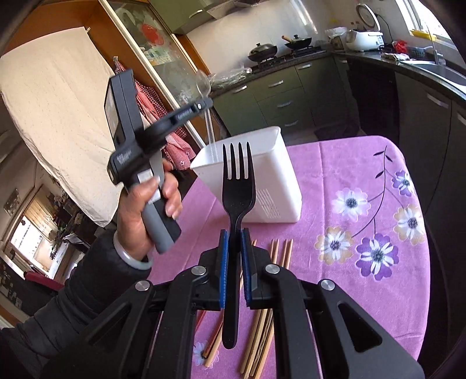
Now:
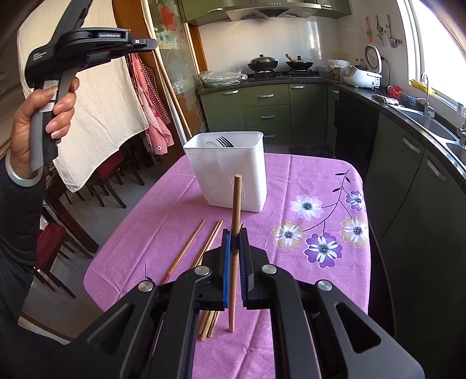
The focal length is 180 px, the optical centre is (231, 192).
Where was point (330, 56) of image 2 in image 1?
[326, 26]
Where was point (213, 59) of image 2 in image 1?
[212, 61]
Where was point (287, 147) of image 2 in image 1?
[312, 131]
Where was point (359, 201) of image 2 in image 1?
[407, 184]
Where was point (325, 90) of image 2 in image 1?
[332, 62]
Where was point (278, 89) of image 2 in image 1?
[285, 73]
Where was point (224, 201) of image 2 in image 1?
[252, 216]
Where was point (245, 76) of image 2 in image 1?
[249, 70]
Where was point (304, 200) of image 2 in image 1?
[347, 195]
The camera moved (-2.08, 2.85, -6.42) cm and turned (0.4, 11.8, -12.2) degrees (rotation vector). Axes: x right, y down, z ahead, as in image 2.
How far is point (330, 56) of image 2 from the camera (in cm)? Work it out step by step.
In image 1: (326, 26)
Lens distortion: too large to triangulate
Estimated depth ≈ 146.0 cm
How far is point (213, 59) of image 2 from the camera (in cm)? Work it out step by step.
In image 1: (212, 61)
Lens distortion: too large to triangulate
Estimated depth ≈ 173.7 cm
